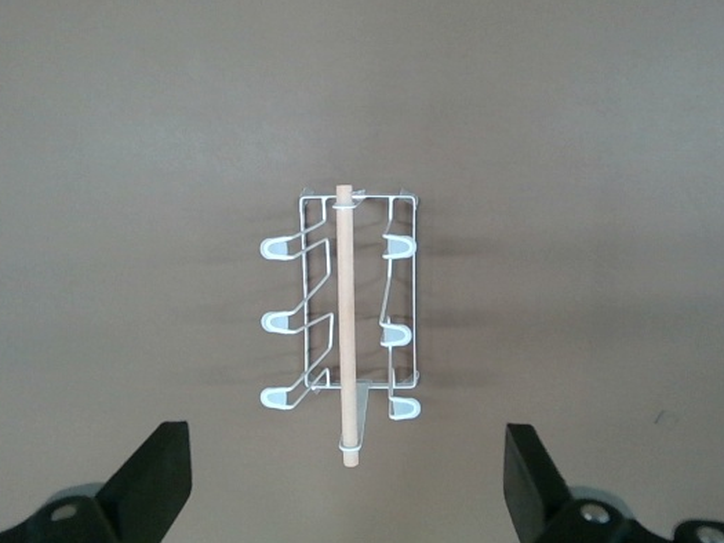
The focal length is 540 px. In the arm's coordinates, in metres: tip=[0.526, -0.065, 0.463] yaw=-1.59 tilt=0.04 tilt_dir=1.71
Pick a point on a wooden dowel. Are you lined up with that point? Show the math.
Wooden dowel: pixel (344, 192)
Spot straight below the gripper: (386, 269)
Error right in the image ≈ -0.029 m
Error up in the image ≈ 0.087 m
Image right, in the arm's axes = (cos(yaw), sin(yaw)) = (cos(-1.59), sin(-1.59)) = (-0.019, -1.000)
Image up, in the arm's axes = (-sin(yaw), cos(yaw)) = (1.000, -0.019)
Move = error right × image right + error up × image up = -0.029 × (-0.019, -1.000) + 0.087 × (1.000, -0.019) = (0.088, 0.027) m
New position = tip + move = (0.526, -0.065) + (0.088, 0.027) = (0.614, -0.038) m
Length of the move = √(0.088² + 0.027²) = 0.092 m
Lined up (within 0.02 m)? 0.092 ≥ 0.02, so no
